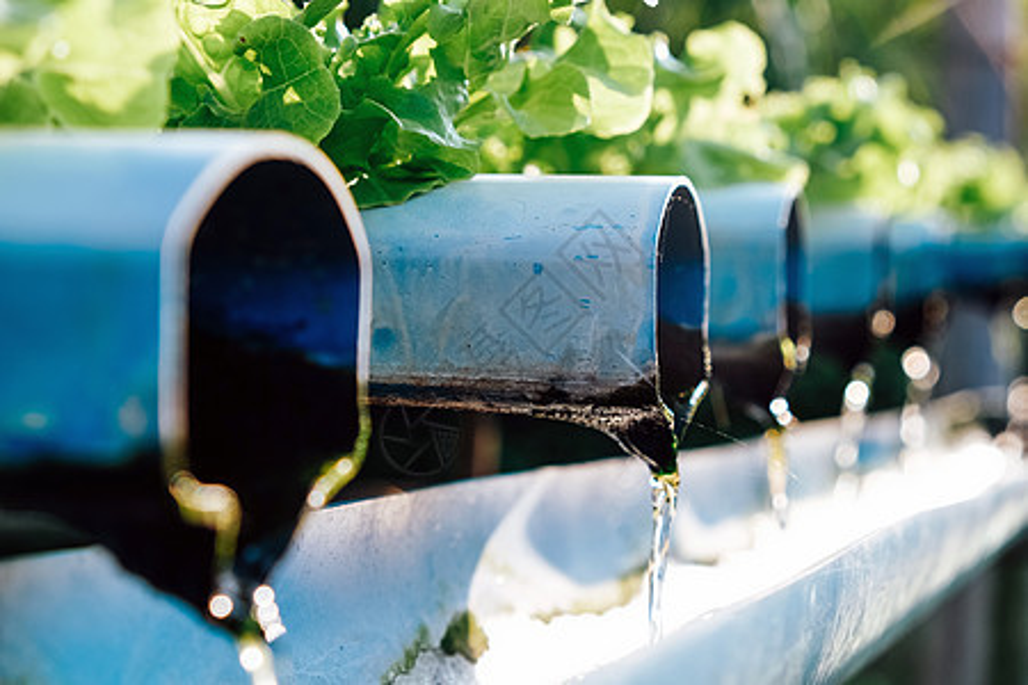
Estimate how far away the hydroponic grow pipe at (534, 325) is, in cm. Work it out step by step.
Edge pixels: (371, 323), (707, 323)
True size: about 7.3 cm
Size in the image = 707 - 371 = 336 px
Focal length: about 2330 px
Distance = focal length * true size / size in the image = 2330 * 7.3 / 336 = 50.6 cm
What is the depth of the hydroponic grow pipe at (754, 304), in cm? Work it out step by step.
Edge pixels: (753, 183), (768, 428)
True size: about 7.5 cm
Size in the image = sqrt((768 - 753)^2 + (428 - 183)^2) = 245 px
Distance = focal length * true size / size in the image = 2330 * 7.5 / 245 = 71.3 cm
